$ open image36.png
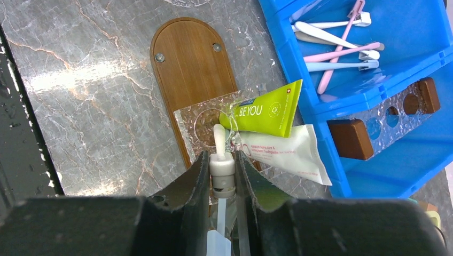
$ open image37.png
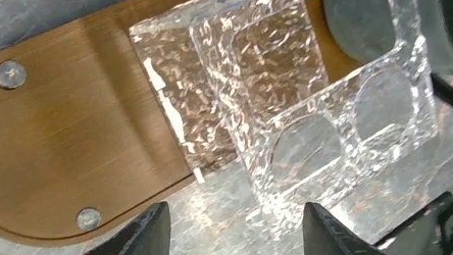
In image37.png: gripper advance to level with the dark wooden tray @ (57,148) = 5.7 cm
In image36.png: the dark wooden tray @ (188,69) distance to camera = 30.1 cm
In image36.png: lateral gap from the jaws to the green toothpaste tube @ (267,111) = Right by 3.8 cm
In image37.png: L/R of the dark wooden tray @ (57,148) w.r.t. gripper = Left
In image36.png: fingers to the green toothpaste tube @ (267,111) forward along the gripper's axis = 5.7 cm
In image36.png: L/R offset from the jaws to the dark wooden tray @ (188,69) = Left by 4.7 cm
